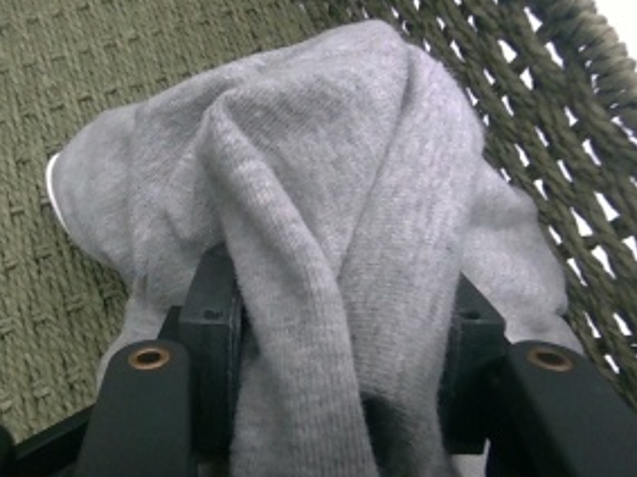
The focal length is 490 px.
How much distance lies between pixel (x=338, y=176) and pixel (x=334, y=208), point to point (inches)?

~0.2 inches

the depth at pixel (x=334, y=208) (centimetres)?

~8.2 centimetres

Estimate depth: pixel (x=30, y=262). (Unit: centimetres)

~18.7 centimetres

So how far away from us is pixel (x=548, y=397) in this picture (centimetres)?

~6.4 centimetres

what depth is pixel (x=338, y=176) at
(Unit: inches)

~3.3 inches

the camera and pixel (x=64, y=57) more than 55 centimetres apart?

nope

